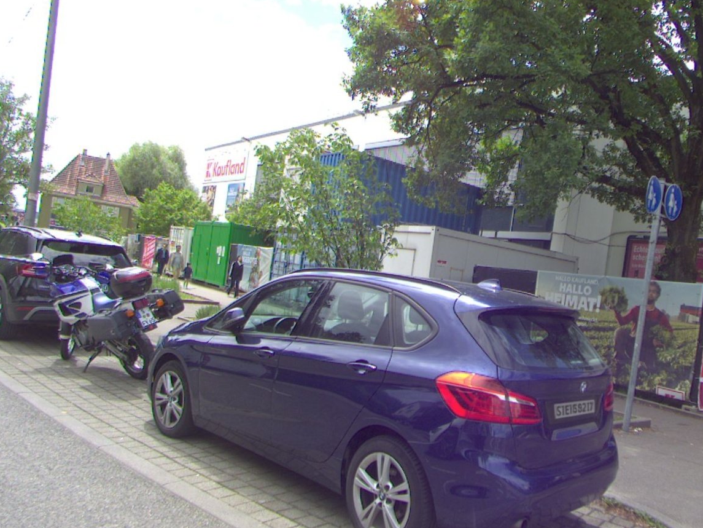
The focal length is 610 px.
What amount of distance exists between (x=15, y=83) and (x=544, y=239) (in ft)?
62.6

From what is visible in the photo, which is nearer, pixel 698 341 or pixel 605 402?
pixel 605 402

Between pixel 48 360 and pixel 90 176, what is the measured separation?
8124 cm

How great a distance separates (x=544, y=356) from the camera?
12.3 ft

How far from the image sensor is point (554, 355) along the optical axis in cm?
390

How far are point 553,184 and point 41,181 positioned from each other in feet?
56.4

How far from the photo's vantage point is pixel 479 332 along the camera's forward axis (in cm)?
320

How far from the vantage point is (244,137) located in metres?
51.8

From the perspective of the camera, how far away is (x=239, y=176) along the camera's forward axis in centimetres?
5368

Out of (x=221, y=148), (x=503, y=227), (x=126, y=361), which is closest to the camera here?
(x=126, y=361)

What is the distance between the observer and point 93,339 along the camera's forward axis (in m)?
7.80

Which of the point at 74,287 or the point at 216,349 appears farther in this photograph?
the point at 74,287

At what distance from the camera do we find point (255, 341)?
182 inches

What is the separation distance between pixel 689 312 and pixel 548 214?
2760mm

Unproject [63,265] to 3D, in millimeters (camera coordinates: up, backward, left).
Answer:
(-35, -8211, 3568)

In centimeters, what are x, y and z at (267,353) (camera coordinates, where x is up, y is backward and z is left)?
(-62, -438, 58)

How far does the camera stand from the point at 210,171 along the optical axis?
60.0 meters

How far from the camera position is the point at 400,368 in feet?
11.6

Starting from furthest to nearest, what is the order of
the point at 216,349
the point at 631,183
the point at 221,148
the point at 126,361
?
1. the point at 221,148
2. the point at 631,183
3. the point at 126,361
4. the point at 216,349

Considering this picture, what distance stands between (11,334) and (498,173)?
59.3 feet

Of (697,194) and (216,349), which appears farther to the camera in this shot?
(697,194)

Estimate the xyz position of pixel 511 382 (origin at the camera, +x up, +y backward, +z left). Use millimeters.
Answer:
(-597, -3091, -848)

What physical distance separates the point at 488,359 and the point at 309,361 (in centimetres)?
131
